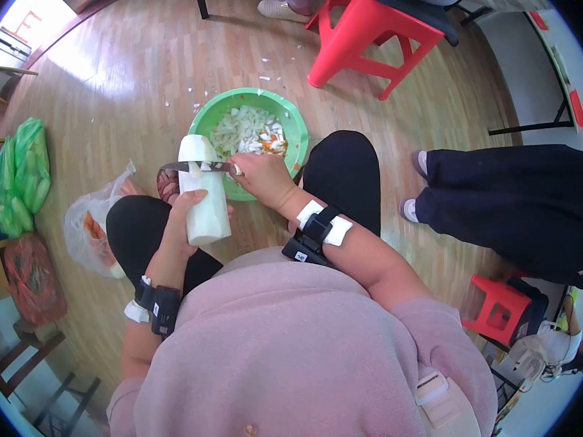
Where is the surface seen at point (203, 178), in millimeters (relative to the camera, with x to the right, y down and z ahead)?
(-120, -55, 287)

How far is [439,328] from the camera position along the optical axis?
0.581 ft

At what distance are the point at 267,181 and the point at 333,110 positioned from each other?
0.597 meters

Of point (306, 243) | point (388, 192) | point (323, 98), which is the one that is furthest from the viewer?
point (388, 192)

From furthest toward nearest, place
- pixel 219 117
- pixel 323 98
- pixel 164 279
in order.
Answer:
pixel 323 98 > pixel 219 117 > pixel 164 279

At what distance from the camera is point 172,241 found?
27.4 centimetres

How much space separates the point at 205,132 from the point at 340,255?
0.550 meters

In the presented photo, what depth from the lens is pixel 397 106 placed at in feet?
2.684

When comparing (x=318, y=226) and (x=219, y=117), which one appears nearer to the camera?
(x=318, y=226)

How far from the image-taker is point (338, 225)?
315mm

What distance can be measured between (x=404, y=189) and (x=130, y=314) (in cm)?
98.4

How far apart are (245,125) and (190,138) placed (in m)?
0.390

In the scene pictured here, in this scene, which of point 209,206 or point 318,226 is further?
point 318,226

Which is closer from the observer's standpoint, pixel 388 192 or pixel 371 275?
pixel 371 275

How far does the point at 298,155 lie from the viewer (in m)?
0.641

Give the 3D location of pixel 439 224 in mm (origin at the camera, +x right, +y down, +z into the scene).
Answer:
(603, 29, 768)

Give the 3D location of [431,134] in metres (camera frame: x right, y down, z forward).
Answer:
(0.683, -0.402, 0.876)

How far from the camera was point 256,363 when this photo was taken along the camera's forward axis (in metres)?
0.155

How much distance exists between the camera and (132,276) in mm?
293

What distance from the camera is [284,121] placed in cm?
65.8

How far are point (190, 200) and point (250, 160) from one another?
0.109m

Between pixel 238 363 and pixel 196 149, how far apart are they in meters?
0.290

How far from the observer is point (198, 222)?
28.2cm
